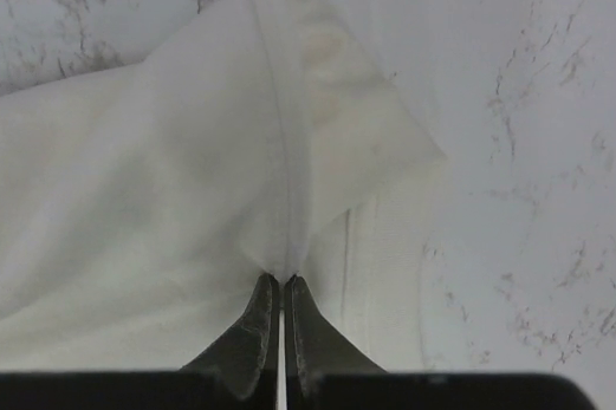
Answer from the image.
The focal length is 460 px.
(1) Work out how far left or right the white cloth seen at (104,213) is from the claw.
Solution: For the white cloth seen at (104,213): 5.0 centimeters left.
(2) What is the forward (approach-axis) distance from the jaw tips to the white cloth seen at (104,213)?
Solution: Roughly 0.6 centimeters.
